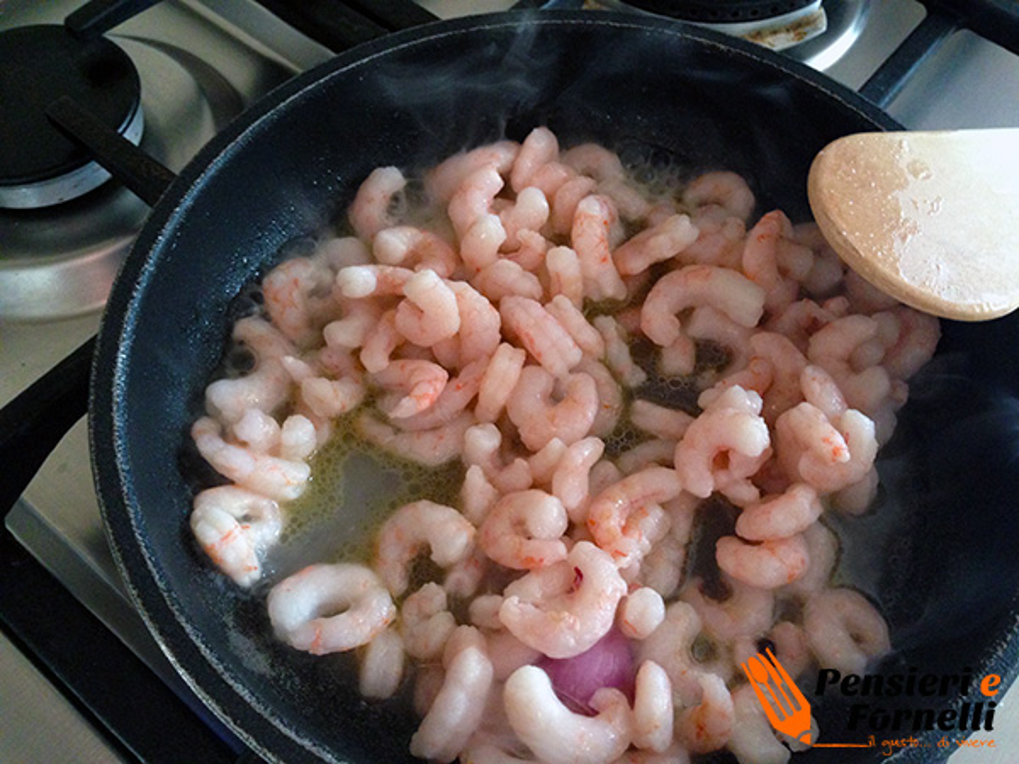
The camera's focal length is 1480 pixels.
### What's the actual width across the wooden spoon at (926, 216)?
It's about 2.5 in across.

### What's the actual width across the shrimp at (330, 608)?
It's about 1.0 in across.

### Depth of the pink shrimp at (596, 248) from the viewer?
Roughly 18.4 in.

